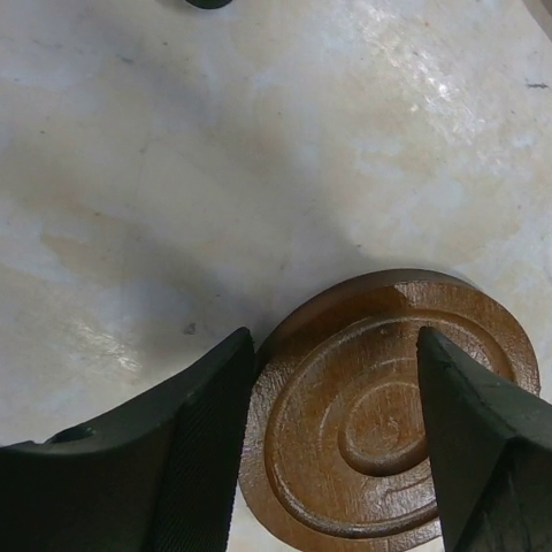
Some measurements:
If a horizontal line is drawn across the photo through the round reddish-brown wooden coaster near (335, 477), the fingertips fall above it.
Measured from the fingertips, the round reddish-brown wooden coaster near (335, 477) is 53 mm away.
